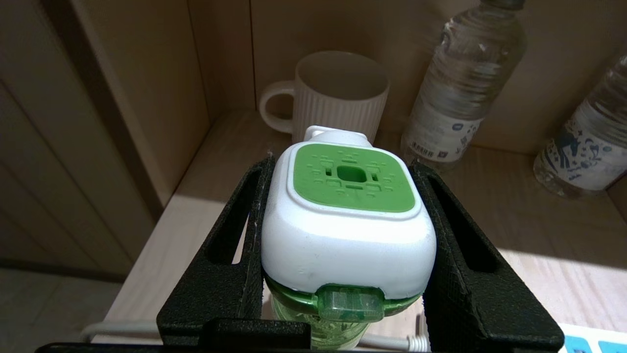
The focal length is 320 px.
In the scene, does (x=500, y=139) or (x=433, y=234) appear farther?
(x=500, y=139)

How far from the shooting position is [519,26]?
0.829 feet

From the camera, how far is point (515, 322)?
6.7cm

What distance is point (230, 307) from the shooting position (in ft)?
0.230

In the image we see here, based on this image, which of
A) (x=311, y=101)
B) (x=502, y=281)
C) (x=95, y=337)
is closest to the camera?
(x=502, y=281)

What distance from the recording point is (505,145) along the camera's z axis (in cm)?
38.6

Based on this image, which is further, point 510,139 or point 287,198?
point 510,139

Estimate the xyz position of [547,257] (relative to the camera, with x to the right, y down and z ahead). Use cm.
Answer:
(21.9, 7.2, 29.0)

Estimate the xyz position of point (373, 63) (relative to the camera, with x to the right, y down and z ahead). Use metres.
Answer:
(0.057, -0.112, 0.300)

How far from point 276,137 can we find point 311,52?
9.9 cm

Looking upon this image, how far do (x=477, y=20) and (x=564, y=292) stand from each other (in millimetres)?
243

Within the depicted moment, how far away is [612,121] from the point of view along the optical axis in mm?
276

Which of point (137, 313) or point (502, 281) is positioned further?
point (137, 313)

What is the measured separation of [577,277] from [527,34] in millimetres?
225

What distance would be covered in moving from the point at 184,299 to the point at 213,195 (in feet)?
0.771

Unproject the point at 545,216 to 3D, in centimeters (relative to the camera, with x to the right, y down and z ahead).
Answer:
(23.9, 3.8, 32.2)

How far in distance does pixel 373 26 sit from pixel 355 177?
0.824ft

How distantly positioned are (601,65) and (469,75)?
0.148 m

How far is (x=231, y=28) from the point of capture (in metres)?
0.317

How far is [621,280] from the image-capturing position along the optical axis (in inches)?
10.91

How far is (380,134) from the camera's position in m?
0.395

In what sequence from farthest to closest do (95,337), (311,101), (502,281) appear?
(311,101), (95,337), (502,281)

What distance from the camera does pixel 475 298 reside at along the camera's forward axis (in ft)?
0.234
